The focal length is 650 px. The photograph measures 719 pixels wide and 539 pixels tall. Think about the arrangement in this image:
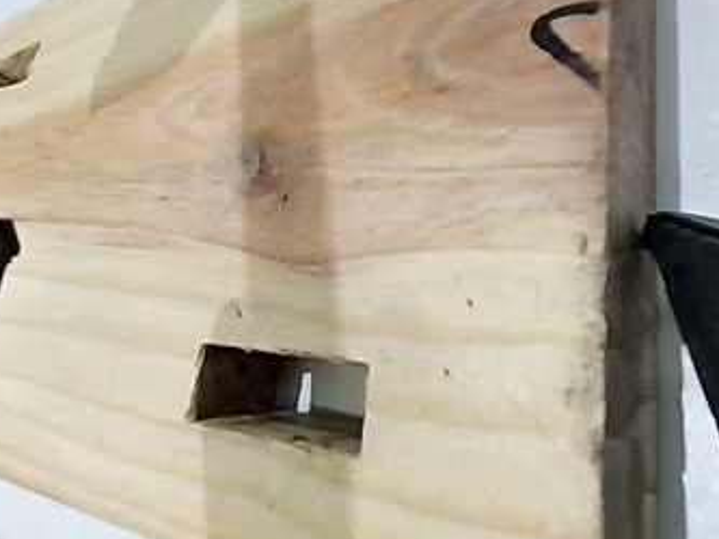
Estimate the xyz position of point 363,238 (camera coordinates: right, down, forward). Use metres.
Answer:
(0.001, -0.005, 0.102)

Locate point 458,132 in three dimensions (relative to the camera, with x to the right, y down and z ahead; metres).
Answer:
(0.015, -0.021, 0.096)

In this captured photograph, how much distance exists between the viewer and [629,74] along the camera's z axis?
0.308 feet

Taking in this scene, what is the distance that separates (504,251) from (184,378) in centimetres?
6.6

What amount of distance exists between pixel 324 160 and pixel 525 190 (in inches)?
1.51

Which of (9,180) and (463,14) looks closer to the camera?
(463,14)

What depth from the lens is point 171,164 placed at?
14.2 cm

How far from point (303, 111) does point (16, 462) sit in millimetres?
107

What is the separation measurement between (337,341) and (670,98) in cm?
6.8

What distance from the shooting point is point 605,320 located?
0.080m

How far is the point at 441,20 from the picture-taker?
0.104m

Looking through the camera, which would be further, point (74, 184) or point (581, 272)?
point (74, 184)

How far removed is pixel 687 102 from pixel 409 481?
74 mm

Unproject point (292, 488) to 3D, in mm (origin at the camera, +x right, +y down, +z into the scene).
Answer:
(-10, 33, 102)

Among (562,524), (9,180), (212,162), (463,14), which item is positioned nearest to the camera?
(562,524)

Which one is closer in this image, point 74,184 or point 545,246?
point 545,246

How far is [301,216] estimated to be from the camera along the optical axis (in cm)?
11.3

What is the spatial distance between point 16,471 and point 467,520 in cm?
11.8

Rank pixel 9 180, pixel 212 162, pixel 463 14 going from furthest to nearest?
pixel 9 180 > pixel 212 162 > pixel 463 14

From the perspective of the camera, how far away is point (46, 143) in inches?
7.46

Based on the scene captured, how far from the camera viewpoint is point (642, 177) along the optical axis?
0.315 ft

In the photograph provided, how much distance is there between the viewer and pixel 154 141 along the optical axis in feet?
0.494

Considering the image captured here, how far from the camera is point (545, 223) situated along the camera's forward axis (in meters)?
0.085
